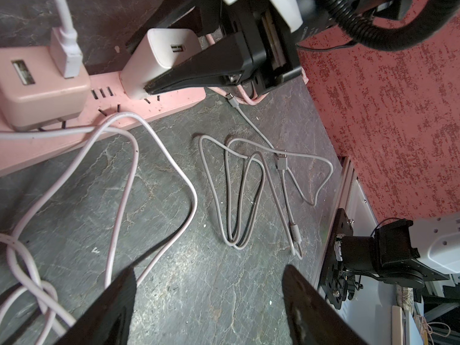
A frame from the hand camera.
If someone meant to list the plug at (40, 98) and the white charger block at (166, 46) from right to left but mistakenly went left to right, which would they name first, the plug or the white charger block at (166, 46)? Answer: The plug
In image pixels, stepping by dx = x of the plug minus x of the white charger block at (166, 46) moves you which way, right or left? Answer: Left
